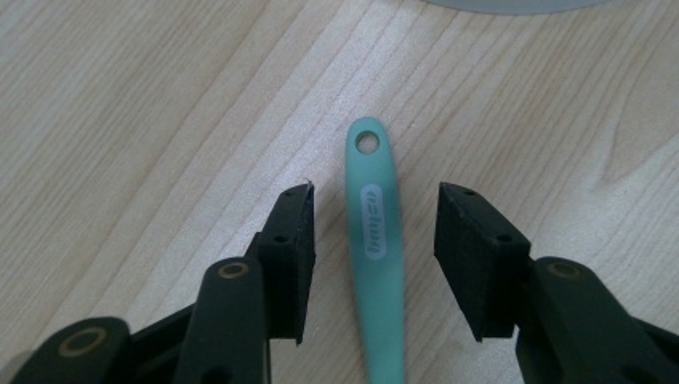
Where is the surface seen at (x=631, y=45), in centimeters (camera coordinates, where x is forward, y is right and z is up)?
(11.2, 9.5, 4.7)

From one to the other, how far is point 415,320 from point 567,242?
57mm

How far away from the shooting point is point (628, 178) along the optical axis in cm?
11.2

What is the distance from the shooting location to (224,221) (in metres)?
0.120

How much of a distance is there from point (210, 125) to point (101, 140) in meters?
0.040

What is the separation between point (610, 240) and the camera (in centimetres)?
11.3

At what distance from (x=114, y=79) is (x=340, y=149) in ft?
0.274

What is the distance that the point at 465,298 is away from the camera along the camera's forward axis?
80 mm

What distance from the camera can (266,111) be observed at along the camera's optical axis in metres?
0.118

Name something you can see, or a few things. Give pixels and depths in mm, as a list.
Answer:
- long utensil handle (377,264): 110 mm

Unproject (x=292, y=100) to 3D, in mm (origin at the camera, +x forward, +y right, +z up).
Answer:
(118, -16, 31)

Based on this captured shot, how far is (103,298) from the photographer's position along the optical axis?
0.403 feet

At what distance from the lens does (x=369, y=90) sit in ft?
0.382

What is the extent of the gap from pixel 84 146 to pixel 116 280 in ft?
0.161

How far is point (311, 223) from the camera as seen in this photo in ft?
0.344
